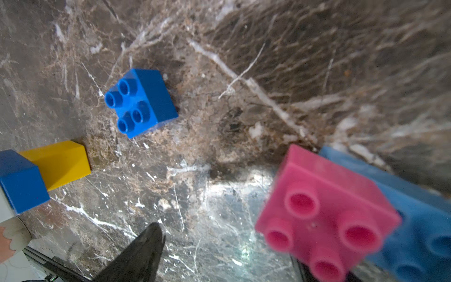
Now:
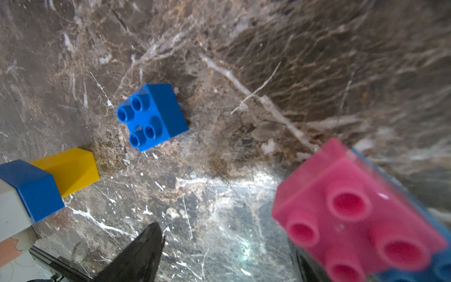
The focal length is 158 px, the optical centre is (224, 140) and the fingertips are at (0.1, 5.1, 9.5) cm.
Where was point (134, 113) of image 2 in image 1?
[122, 98]
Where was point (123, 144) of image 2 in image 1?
[114, 135]
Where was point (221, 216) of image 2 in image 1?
[212, 204]
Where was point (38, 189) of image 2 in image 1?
[21, 179]
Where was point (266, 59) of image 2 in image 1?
[251, 41]
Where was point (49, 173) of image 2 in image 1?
[35, 164]
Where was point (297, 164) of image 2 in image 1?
[283, 147]
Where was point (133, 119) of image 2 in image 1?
[121, 104]
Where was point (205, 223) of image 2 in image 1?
[196, 212]
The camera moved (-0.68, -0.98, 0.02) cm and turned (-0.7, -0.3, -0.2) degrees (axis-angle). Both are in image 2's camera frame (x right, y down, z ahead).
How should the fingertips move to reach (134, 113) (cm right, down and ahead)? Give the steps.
In image 1: (122, 98)
Lens distortion: small
With the camera's turn undone = (122, 98) rotated by (0.7, 0.3, 0.2) degrees = (123, 96)
Parallax in y = 96 − 113 = -17 px
Pixels from centre = 96 − 140 = -44 px
Depth = (focal length × move down − pixels from centre × move ahead) ÷ parallax = (158 × (-0.98) − (-44) × 0.02) ÷ (-17) = (-154.84 − (-0.88)) ÷ (-17) = -153.96 ÷ (-17) = 9.1 cm
Right of the camera ≈ -5.2 cm
Down from the camera ≈ -1.4 cm
From the fingertips = (right, down, depth) − fingertips = (-5.2, -1.4, 9.1) − (0.1, 5.1, 9.5) = (-5.3, -6.5, -0.4) cm
Between the fingers? no
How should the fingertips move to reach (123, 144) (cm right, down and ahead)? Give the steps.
In image 1: (114, 135)
Lens distortion: small
With the camera's turn undone = (114, 135) rotated by (0.7, 0.3, 0.2) degrees = (115, 133)
Parallax in y = 133 − 144 = -11 px
Pixels from centre = 133 − 140 = -7 px
Depth = (focal length × move down − pixels from centre × move ahead) ÷ parallax = (158 × (-0.98) − (-7) × 0.02) ÷ (-11) = (-154.84 − (-0.14)) ÷ (-11) = -154.7 ÷ (-11) = 14.1 cm
Right of the camera = (x − centre x) × depth ÷ focal length = (123 − 224) × 14.1 ÷ 158 = -9.0 cm
Down from the camera = (y − centre y) × depth ÷ focal length = (144 − 140) × 14.1 ÷ 158 = 0.4 cm
From the fingertips = (right, down, depth) − fingertips = (-9.0, 0.4, 14.1) − (0.1, 5.1, 9.5) = (-9.1, -4.7, 4.6) cm
Between the fingers? no
